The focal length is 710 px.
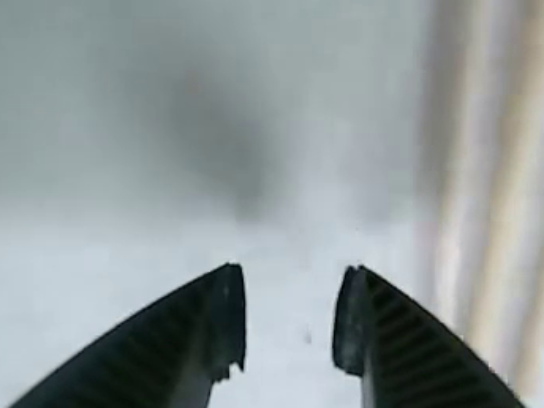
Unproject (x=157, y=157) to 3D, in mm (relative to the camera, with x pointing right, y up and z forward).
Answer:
(-22, 9, 135)

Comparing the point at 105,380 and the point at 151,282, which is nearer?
the point at 105,380

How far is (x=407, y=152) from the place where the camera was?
14.0cm

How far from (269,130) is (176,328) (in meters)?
0.043

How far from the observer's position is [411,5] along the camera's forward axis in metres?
0.129

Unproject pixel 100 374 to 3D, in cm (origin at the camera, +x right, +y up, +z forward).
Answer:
(-2.4, -2.4, 10.2)

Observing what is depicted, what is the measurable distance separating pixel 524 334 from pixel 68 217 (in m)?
0.100

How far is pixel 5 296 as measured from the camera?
14.5 cm

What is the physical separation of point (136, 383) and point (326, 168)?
0.059 m

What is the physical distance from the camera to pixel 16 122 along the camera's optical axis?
0.132 m

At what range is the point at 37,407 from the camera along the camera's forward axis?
9.5 centimetres

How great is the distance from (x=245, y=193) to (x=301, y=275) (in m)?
0.022

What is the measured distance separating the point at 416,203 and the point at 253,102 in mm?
39

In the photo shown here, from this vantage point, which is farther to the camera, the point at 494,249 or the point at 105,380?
the point at 494,249

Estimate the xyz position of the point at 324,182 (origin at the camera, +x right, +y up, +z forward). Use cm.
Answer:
(1.1, 0.4, 14.1)

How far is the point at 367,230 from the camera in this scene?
0.146m

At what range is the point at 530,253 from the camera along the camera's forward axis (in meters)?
0.151

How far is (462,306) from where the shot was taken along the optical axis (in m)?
0.154

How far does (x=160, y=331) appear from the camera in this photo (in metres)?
0.112

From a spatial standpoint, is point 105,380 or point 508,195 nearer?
point 105,380

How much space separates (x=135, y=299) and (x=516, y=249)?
80 millimetres
